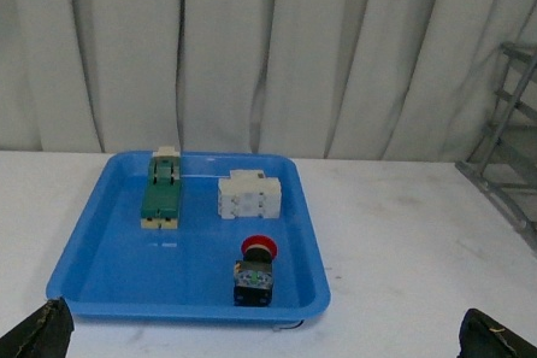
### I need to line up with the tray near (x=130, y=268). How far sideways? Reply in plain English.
Taken left-right from the claw, the tray near (x=130, y=268) is located 3.8 inches to the left.

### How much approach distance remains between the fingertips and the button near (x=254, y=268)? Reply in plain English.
The approach depth from the fingertips to the button near (x=254, y=268) is about 11.7 inches.

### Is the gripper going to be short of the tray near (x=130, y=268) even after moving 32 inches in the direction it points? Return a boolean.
False

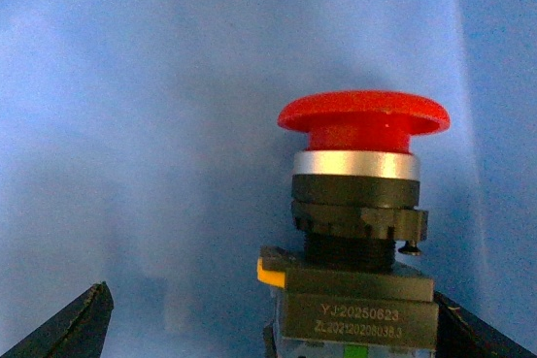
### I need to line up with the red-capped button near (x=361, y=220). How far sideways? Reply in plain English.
Taken left-right from the claw, the red-capped button near (x=361, y=220) is located 0.7 inches to the right.

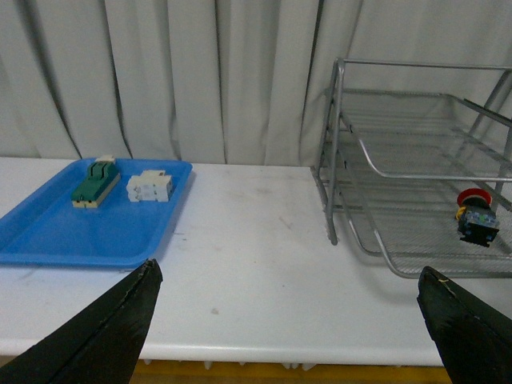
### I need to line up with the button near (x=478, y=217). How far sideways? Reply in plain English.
Taken left-right from the claw, the button near (x=478, y=217) is located 10.0 inches to the right.

